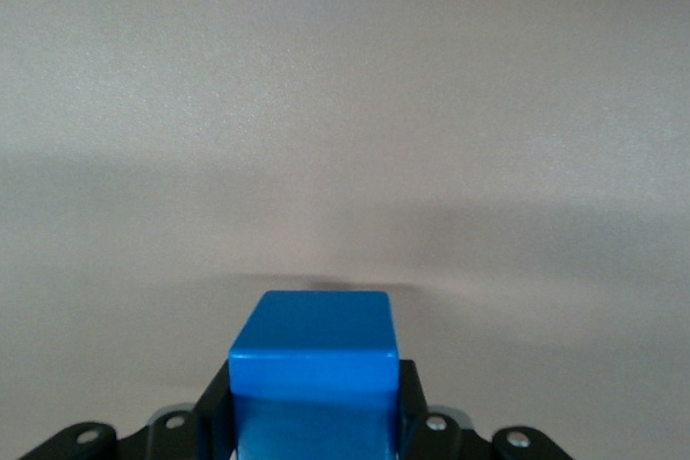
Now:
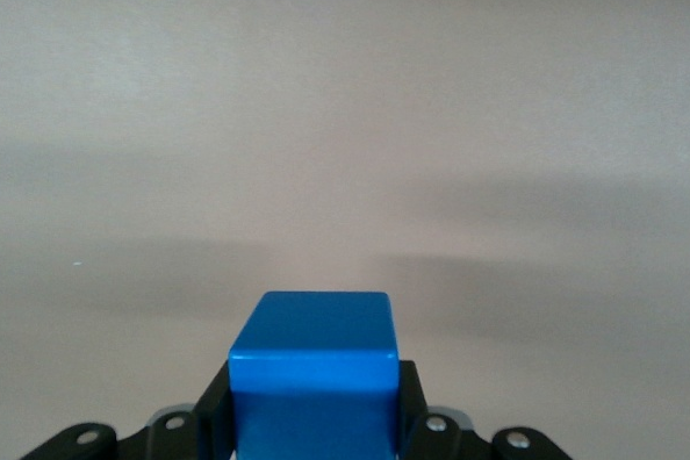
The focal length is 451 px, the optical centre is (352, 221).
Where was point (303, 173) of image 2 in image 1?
[174, 235]
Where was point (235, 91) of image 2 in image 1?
[76, 111]
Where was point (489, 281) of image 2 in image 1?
[446, 403]
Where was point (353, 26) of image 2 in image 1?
[249, 23]
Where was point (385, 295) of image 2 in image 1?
moved
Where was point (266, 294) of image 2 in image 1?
moved
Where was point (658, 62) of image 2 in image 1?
out of view
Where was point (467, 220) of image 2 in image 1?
[413, 312]
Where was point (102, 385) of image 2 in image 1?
out of view
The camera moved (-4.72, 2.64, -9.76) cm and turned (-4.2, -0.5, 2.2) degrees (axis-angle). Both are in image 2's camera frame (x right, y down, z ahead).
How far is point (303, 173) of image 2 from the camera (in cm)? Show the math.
Same point in image 1: (174, 235)
Lens distortion: small
Corrected for the turn = (174, 235) rotated by (4.2, 0.5, -2.2) degrees = (179, 209)
Disparity in x = 179 − 303 = -124 px
Pixels from centre = 179 − 352 = -173 px
Depth = (focal length × move right − pixels from centre × move ahead) / disparity = (451 × (-4.72) − (-173) × (-9.76)) / (-124) = (-2128.72 − 1688.48) / (-124) = -3817.2 / (-124) = 30.8 cm
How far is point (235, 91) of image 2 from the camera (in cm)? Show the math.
Same point in image 1: (76, 111)
Lens distortion: small
Corrected for the turn = (76, 111) rotated by (4.2, 0.5, -2.2) degrees = (71, 87)
Disparity in x = 71 − 235 = -164 px
Pixels from centre = 71 − 352 = -281 px
Depth = (focal length × move right − pixels from centre × move ahead) / disparity = (451 × (-4.72) − (-281) × (-9.76)) / (-164) = (-2128.72 − 2742.56) / (-164) = -4871.28 / (-164) = 29.7 cm
